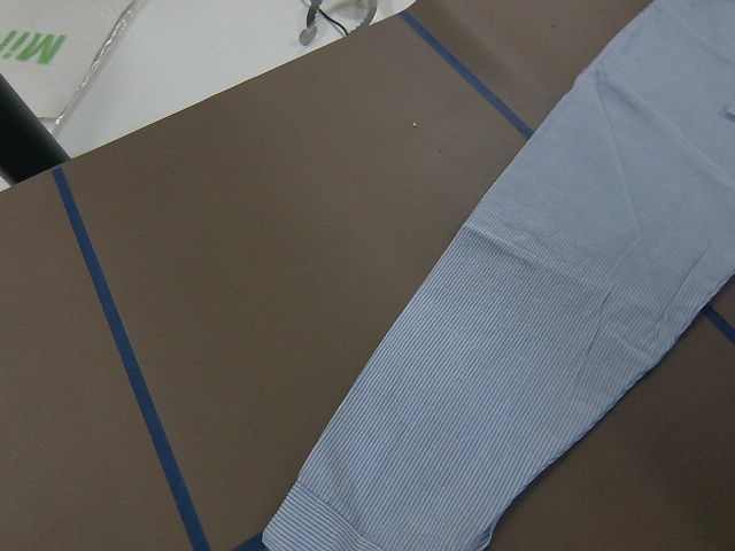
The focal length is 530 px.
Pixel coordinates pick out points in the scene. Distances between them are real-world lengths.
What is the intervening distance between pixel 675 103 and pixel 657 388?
0.288m

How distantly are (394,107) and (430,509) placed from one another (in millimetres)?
368

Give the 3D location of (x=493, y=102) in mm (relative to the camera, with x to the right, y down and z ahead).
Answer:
(123, -173, 524)

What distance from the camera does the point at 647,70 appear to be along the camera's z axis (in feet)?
1.737

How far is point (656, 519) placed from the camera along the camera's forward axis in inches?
13.54

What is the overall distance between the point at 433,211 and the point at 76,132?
0.499 m

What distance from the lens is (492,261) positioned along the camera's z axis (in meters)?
0.441

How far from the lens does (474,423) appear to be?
0.379m

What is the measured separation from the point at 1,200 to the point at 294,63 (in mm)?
316

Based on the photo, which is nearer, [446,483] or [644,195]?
[446,483]

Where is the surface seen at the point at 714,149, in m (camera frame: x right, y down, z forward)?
(0.313, -0.116, 0.479)

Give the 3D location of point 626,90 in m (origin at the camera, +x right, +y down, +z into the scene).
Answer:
(0.251, -0.183, 0.518)

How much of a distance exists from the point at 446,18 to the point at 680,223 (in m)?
0.328

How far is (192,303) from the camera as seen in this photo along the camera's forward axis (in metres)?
0.439

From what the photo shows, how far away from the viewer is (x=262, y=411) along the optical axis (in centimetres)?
39.3

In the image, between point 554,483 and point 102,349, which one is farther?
point 102,349

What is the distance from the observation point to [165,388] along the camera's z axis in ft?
1.331

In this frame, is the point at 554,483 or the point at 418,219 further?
the point at 418,219

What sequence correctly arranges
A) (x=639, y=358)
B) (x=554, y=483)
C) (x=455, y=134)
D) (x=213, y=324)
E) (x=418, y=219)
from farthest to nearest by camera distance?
(x=455, y=134) → (x=418, y=219) → (x=213, y=324) → (x=639, y=358) → (x=554, y=483)

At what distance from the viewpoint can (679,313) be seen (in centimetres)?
40.9

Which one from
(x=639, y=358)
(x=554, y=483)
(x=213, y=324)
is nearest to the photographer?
(x=554, y=483)

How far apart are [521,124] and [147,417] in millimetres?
414

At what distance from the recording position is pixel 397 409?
1.266 feet
